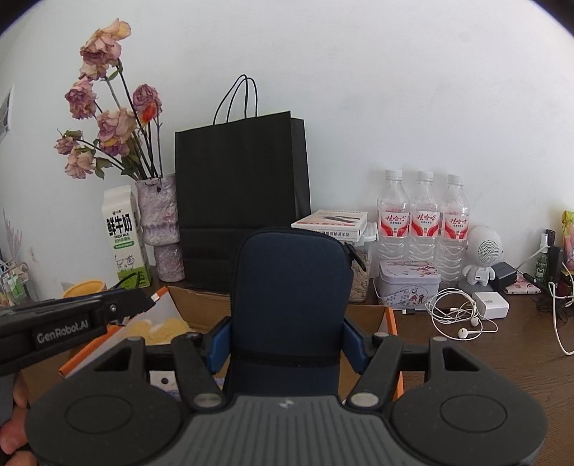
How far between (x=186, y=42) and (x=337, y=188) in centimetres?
53.9

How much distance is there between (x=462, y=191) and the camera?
1.361ft

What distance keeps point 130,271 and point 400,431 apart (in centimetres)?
62.1

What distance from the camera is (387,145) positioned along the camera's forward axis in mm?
460

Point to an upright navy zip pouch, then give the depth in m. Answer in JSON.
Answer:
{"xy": [290, 305], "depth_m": 0.123}

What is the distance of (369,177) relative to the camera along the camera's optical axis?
1.613 ft

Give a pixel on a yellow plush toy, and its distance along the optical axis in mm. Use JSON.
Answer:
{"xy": [161, 328], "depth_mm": 270}

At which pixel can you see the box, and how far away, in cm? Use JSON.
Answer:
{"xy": [390, 322], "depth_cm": 27.4}

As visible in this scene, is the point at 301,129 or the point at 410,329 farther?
the point at 301,129

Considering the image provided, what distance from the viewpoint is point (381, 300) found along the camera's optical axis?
0.425 metres

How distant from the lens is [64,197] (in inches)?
30.05

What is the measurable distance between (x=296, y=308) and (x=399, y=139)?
466 mm

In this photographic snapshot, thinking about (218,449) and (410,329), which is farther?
(410,329)

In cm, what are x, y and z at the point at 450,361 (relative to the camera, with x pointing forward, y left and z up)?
(7.4, -5.6, -3.5)

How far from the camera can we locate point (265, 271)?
0.407 ft

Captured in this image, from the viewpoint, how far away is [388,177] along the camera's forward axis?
0.456 metres

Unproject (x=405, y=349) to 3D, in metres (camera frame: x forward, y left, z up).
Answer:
(0.087, -0.043, -0.033)

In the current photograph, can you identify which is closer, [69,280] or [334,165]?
[334,165]

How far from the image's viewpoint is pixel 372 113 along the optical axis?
446mm

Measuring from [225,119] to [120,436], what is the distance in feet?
1.955
